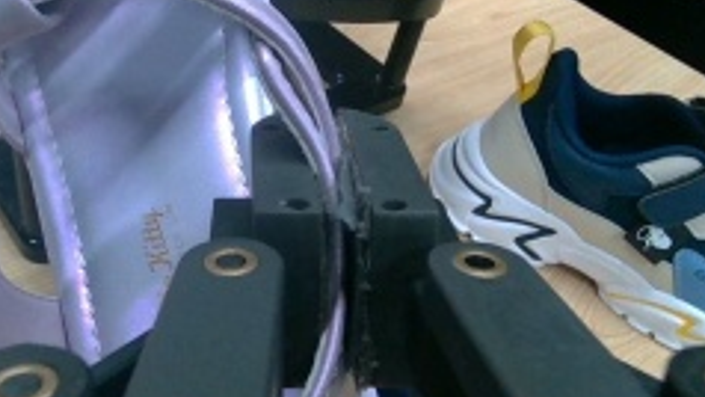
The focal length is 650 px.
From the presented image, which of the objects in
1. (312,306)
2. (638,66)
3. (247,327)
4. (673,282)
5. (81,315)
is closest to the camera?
(247,327)

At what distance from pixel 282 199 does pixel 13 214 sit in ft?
0.831

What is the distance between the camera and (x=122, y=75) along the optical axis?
0.407 ft

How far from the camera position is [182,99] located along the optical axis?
12.4 cm

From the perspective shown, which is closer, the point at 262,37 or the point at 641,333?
the point at 262,37

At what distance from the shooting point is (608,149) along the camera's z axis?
0.346 m

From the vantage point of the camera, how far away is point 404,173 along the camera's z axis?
0.097 meters

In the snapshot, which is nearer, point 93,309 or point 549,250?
point 93,309

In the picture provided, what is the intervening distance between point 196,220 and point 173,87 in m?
0.028

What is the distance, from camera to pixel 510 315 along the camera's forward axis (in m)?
0.070

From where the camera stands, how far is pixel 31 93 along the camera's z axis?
4.74 inches

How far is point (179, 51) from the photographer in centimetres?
12.5

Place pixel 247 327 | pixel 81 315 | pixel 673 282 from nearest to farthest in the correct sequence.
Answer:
pixel 247 327, pixel 81 315, pixel 673 282

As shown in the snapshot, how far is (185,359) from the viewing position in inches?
2.40

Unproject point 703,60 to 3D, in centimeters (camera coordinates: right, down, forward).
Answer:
(35.5, -14.1, 69.3)

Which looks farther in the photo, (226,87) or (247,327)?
(226,87)

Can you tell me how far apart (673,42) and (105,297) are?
2.361ft

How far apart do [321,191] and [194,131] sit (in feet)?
0.128

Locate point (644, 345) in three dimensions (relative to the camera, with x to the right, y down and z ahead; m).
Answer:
(0.150, 0.076, 0.355)

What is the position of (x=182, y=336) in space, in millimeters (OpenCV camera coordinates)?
(-17, 14, 64)

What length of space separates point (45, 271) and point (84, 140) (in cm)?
19.5

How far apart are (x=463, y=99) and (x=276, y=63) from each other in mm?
366

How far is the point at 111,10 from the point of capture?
0.120m
